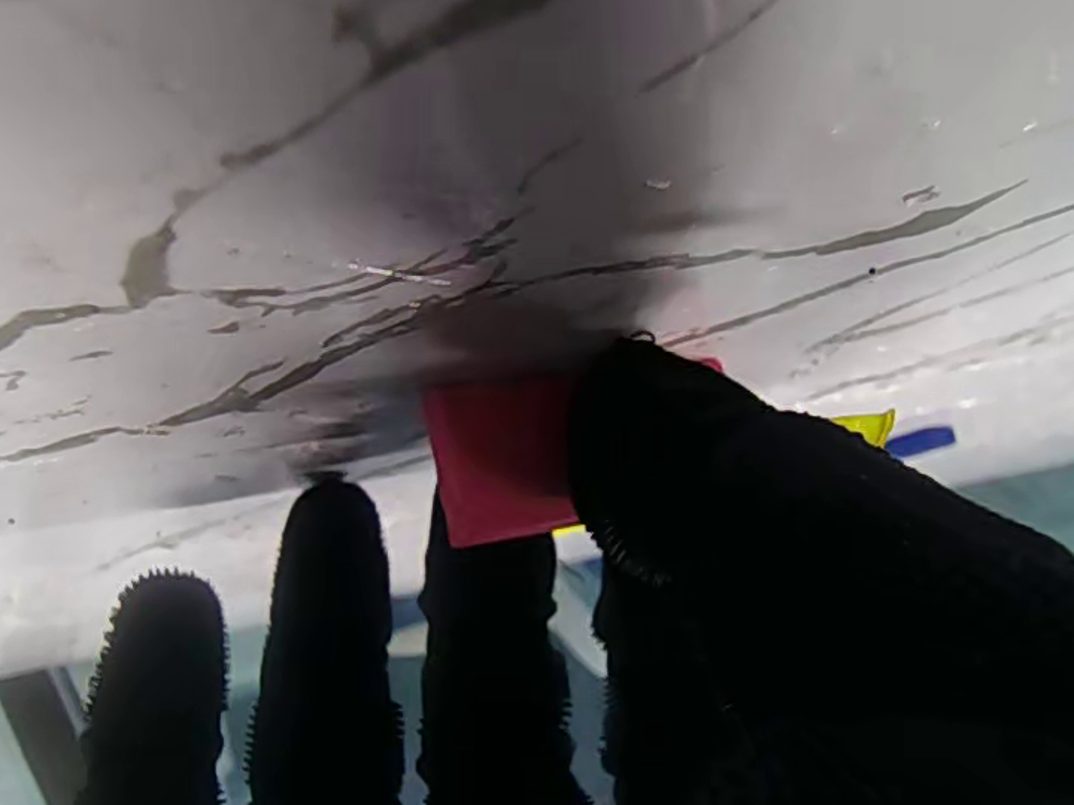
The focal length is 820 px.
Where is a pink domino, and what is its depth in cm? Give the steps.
Pixel: (498, 459)
Endpoints: (494, 383), (510, 539)
Apparent size = √((510 − 494)² + (539 − 383)²) = 157 px
Physical size ≈ 1.8 cm
Depth = focal length × physical size ÷ apparent size = 820 × 1.8 ÷ 157 = 9.4 cm
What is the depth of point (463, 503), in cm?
9.2
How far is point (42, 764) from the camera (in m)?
0.563
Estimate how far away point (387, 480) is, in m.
0.131
